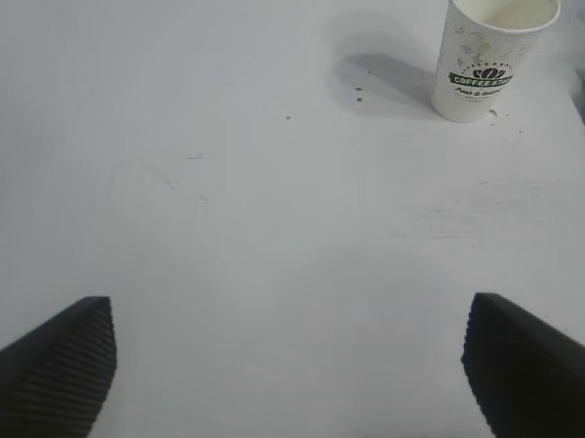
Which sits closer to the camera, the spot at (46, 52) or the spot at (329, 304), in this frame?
The spot at (329, 304)
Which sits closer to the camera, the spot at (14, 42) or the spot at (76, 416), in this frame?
The spot at (76, 416)
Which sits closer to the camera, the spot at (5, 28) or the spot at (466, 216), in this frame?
The spot at (466, 216)
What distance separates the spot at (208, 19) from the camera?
53.0cm
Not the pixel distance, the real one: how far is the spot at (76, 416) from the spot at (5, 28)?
53.8cm
